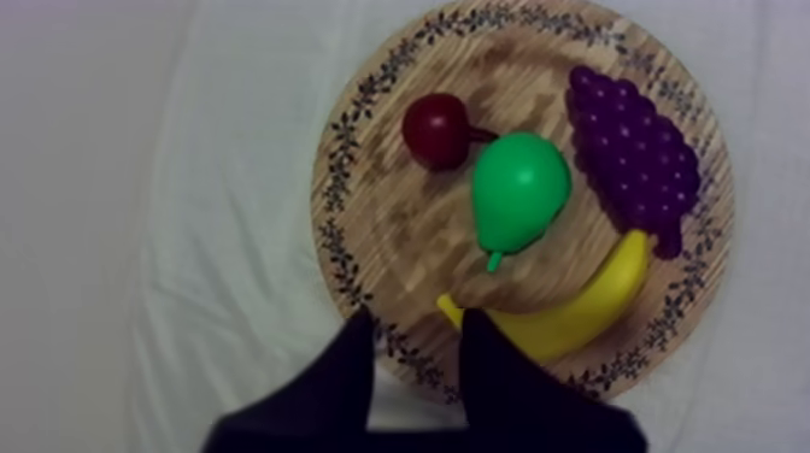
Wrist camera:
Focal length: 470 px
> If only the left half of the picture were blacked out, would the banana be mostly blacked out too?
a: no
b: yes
a: no
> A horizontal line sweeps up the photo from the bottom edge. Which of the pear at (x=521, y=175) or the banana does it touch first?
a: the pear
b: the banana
b: the banana
